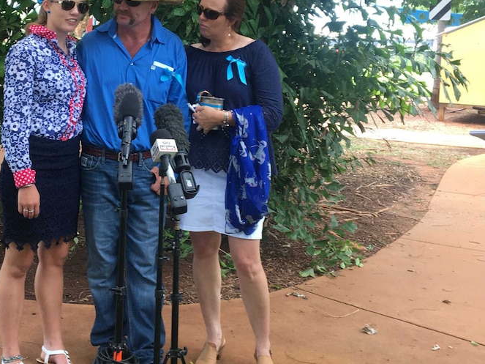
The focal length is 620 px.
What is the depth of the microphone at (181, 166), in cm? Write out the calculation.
Opposite edges: (165, 103), (187, 198)
True span parallel to the image plane ≈ 40.4 cm
Span in the image = sqrt((187 - 165)^2 + (198 - 103)^2) = 98 px
Distance from the camera = focal length * true span / span in the image = 620 * 40.4 / 98 = 255.6 cm
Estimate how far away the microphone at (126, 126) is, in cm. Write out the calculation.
Opposite edges: (126, 83), (126, 165)
True span parallel to the image plane ≈ 33.5 cm
Span in the image = 165 - 83 = 82 px
Distance from the camera = focal length * true span / span in the image = 620 * 33.5 / 82 = 253.3 cm
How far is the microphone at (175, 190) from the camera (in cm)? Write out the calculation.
Opposite edges: (159, 129), (178, 215)
True span parallel to the image plane ≈ 33.6 cm
Span in the image = sqrt((178 - 159)^2 + (215 - 129)^2) = 88 px
Distance from the camera = focal length * true span / span in the image = 620 * 33.6 / 88 = 236.7 cm
